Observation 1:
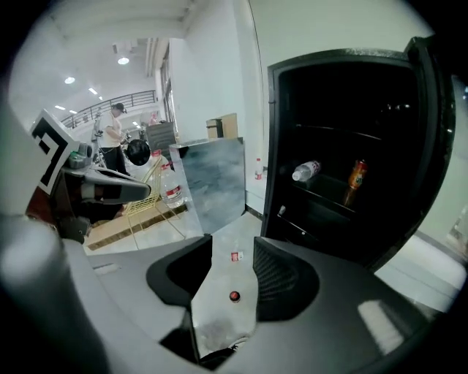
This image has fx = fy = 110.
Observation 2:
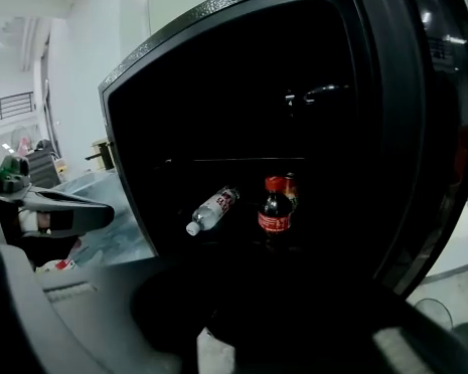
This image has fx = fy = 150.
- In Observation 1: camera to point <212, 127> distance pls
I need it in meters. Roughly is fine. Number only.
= 0.95
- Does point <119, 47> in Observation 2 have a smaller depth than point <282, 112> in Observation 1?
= No.
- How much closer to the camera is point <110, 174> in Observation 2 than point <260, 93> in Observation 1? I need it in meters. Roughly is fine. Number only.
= 0.17
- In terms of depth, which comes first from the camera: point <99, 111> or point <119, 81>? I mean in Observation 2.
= point <119, 81>
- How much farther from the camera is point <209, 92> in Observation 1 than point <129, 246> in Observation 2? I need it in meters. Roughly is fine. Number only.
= 0.30
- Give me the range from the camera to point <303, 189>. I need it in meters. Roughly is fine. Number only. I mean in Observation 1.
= 0.37
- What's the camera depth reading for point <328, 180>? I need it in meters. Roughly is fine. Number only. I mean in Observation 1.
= 0.41
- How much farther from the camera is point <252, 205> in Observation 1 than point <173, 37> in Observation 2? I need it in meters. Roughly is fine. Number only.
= 1.03
